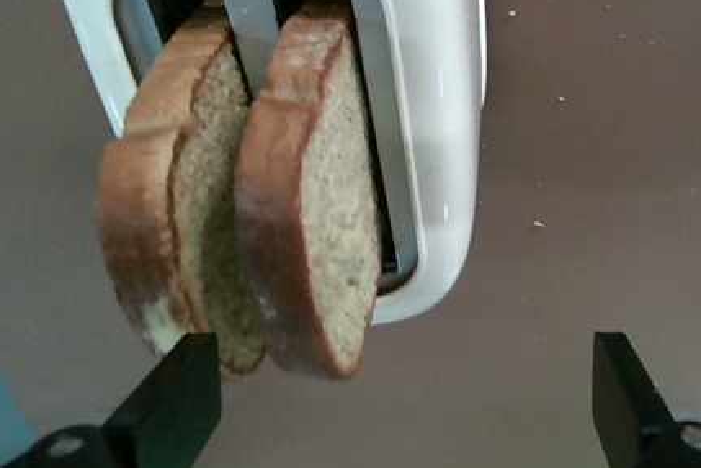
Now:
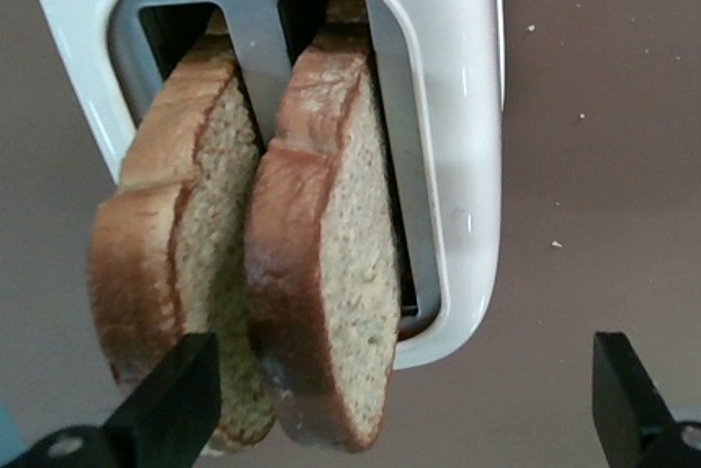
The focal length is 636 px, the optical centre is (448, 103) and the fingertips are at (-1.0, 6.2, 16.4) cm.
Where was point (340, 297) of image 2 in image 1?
[319, 231]
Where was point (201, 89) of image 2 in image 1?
[198, 50]
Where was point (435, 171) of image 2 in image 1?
[411, 130]
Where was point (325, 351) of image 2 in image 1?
[305, 273]
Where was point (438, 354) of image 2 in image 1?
[416, 309]
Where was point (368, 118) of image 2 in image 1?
[349, 79]
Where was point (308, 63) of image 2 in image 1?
[294, 26]
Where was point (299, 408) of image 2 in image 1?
[283, 328]
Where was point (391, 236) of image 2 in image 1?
[371, 193]
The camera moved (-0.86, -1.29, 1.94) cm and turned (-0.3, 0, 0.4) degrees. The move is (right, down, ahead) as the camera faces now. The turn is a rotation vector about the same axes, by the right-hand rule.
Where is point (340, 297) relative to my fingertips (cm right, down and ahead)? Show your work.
Same point in image 1: (319, 231)
Lens distortion: small
Without the rotation = (319, 231) rotated by (0.3, 0, -0.4) degrees = (320, 228)
Disparity in y = 228 - 297 = -69 px
Pixels from centre = 228 - 103 = 125 px
Depth = (focal length * move down - pixels from centre * move ahead) / disparity = (636 * (-1.29) - 125 * 1.94) / (-69) = (-820.44 - 242.5) / (-69) = -1062.94 / (-69) = 15.4 cm
Right of the camera = (x - centre x) * depth / focal length = (340 - 448) * 15.4 / 636 = -2.6 cm
Down from the camera = (y - centre y) * depth / focal length = (297 - 103) * 15.4 / 636 = 4.7 cm
From the fingertips = (right, down, depth) - fingertips = (-2.6, 4.7, 15.4) - (-1.0, 6.2, 16.4) = (-1.6, -1.5, -1.0) cm
Between the fingers? maybe
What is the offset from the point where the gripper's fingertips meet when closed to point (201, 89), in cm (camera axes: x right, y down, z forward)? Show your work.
Same point in image 1: (198, 50)
Lens distortion: small
Without the rotation = (198, 50) rotated by (0.3, 0, -0.4) degrees = (198, 48)
Disparity in y = 48 - 89 = -41 px
Pixels from centre = 48 - 103 = -55 px
Depth = (focal length * move down - pixels from centre * move ahead) / disparity = (636 * (-1.29) - (-55) * 1.94) / (-41) = (-820.44 - (-106.7)) / (-41) = -713.74 / (-41) = 17.4 cm
Right of the camera = (x - centre x) * depth / focal length = (201 - 448) * 17.4 / 636 = -6.8 cm
Down from the camera = (y - centre y) * depth / focal length = (89 - 103) * 17.4 / 636 = -0.4 cm
From the fingertips = (right, down, depth) - fingertips = (-6.8, -0.4, 17.4) - (-1.0, 6.2, 16.4) = (-5.8, -6.6, 1.0) cm
Between the fingers? no
